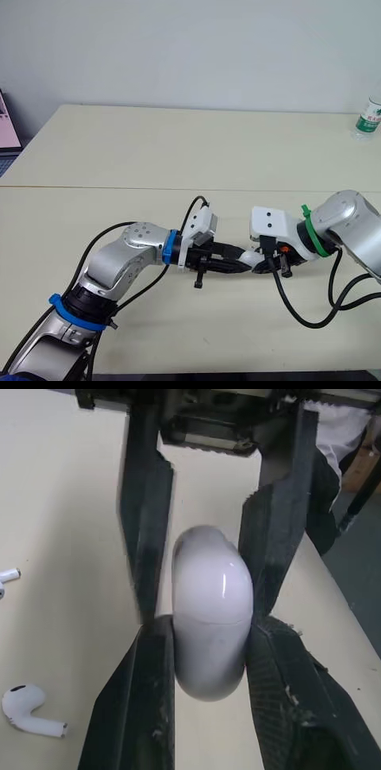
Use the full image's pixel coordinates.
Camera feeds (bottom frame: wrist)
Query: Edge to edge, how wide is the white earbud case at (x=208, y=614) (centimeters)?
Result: 1.9
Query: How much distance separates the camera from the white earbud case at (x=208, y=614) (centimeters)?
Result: 7.5
